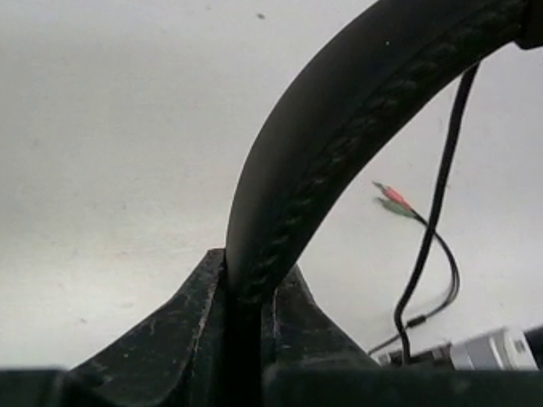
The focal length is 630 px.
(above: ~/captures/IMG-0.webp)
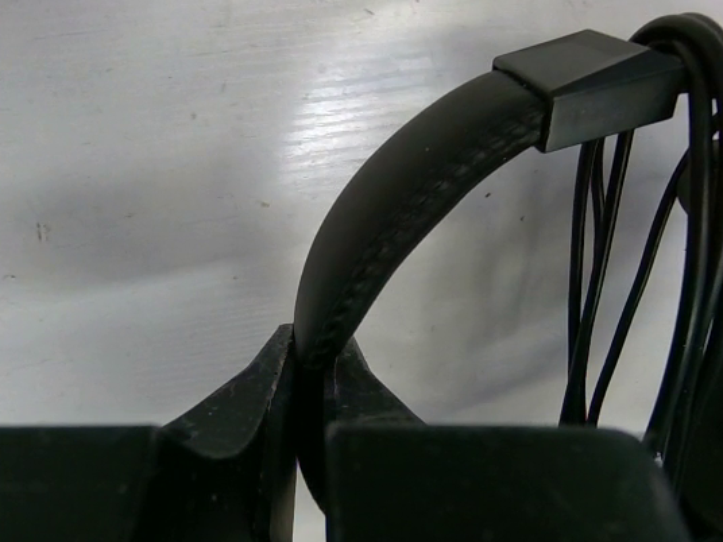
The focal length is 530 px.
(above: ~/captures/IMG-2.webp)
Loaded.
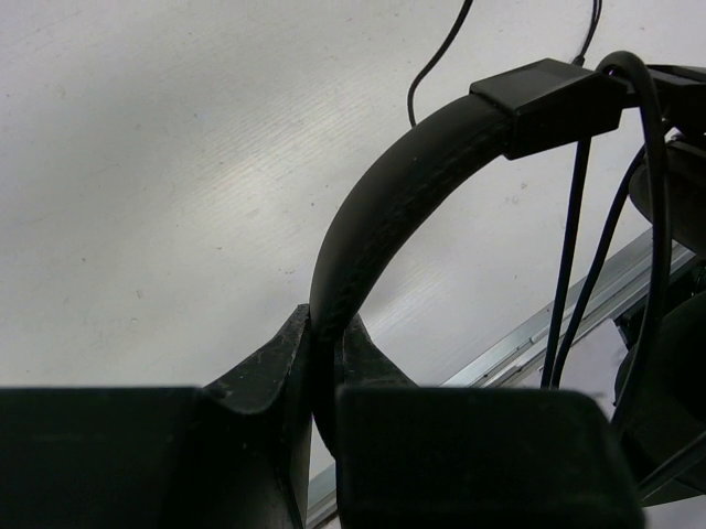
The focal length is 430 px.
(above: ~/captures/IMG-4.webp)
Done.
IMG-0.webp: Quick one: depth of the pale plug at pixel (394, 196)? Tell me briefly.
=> Somewhere near 64.6 cm.
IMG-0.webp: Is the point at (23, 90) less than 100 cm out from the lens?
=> yes
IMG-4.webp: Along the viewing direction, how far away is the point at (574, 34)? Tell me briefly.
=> The camera is 38.3 cm from the point at (574, 34).
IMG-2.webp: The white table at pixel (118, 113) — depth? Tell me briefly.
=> Estimated at 14.4 cm.
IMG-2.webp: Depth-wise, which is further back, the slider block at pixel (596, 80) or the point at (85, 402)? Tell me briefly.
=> the point at (85, 402)
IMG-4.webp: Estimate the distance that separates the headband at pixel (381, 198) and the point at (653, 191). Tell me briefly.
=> It comes to 6.0 cm.
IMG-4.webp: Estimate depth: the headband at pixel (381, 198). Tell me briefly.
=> 9.8 cm, roughly.
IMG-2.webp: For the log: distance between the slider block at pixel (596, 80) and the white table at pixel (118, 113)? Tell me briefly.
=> ~12.1 cm
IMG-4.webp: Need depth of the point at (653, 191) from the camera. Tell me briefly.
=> About 9.4 cm from the camera.
